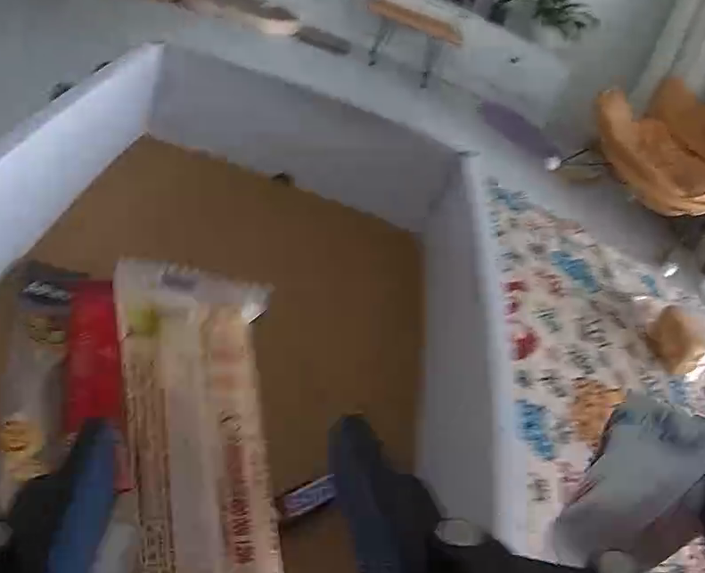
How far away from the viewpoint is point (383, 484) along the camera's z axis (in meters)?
0.096

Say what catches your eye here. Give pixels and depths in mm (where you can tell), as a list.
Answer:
- long bar (200,461)
- box (71,122): 316 mm

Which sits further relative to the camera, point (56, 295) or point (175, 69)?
point (175, 69)

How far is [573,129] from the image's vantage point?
2900mm

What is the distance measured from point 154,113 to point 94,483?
44.3 centimetres

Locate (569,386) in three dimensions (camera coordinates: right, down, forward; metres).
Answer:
(0.199, 0.087, 0.466)

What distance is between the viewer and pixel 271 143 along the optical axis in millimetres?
471

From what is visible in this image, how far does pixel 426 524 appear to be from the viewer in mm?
87

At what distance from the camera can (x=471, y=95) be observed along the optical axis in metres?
2.720

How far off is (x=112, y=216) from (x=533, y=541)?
0.386 m

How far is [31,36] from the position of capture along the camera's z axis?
1.727m

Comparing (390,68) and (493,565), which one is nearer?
(493,565)

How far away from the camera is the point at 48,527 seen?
0.069 metres

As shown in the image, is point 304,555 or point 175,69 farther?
point 175,69

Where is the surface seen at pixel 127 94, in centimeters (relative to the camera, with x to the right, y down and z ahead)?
(-17.4, -15.7, 39.4)

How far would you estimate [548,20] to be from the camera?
8.312ft

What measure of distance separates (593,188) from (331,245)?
2.359 meters

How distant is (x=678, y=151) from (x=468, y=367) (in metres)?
2.379
